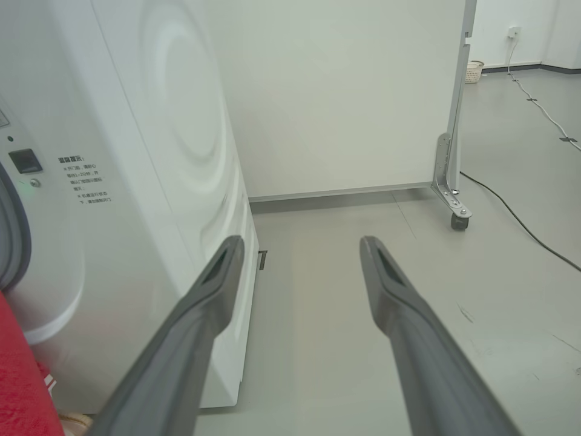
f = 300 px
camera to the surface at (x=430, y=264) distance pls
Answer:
Somewhere near 77.2 centimetres.
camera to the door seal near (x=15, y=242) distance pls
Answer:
Somewhere near 32.0 centimetres.
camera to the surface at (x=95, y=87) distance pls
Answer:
Somewhere near 24.3 centimetres.
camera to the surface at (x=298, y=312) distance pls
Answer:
Somewhere near 69.5 centimetres.
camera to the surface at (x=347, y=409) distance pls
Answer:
Somewhere near 49.1 centimetres.
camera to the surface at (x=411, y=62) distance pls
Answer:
Somewhere near 78.7 centimetres.
